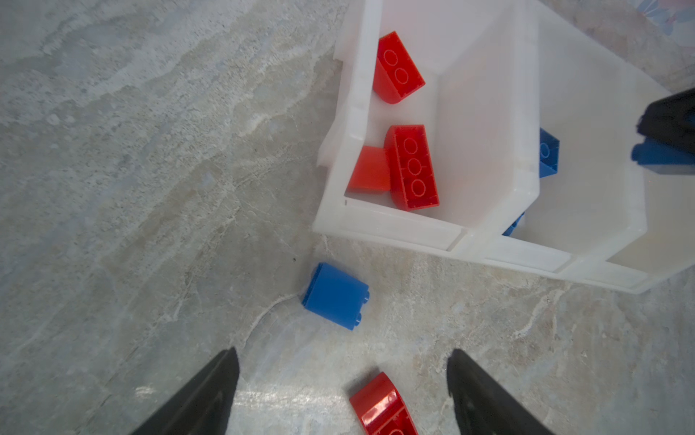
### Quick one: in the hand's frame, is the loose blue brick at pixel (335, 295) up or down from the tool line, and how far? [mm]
31mm down

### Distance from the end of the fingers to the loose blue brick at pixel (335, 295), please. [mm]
72mm

